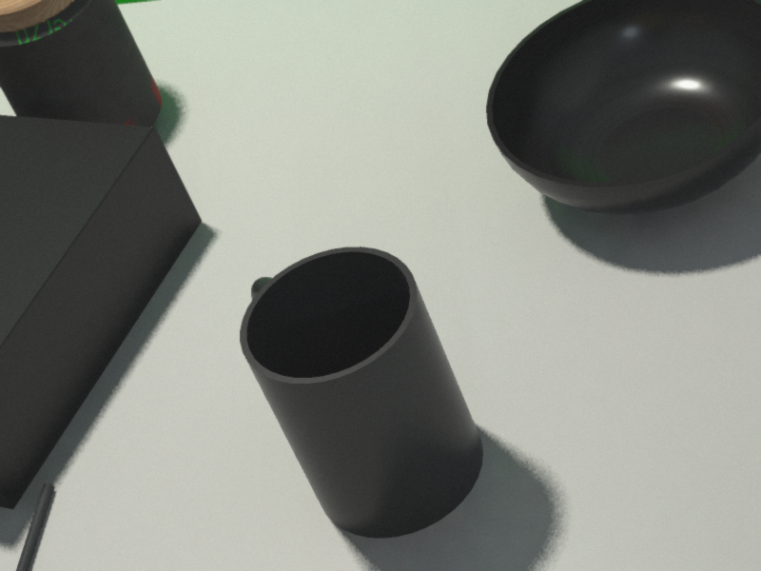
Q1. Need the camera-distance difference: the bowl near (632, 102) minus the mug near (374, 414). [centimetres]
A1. 19.6 cm.

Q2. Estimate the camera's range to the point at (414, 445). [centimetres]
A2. 85.4 cm.

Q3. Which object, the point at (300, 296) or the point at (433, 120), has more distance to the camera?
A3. The point at (433, 120).

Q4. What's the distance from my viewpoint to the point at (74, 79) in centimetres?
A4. 109.3 cm.

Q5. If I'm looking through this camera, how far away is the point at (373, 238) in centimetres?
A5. 102.6 cm.

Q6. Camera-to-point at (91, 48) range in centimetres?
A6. 108.9 cm.

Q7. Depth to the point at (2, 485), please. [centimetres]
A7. 95.9 cm.

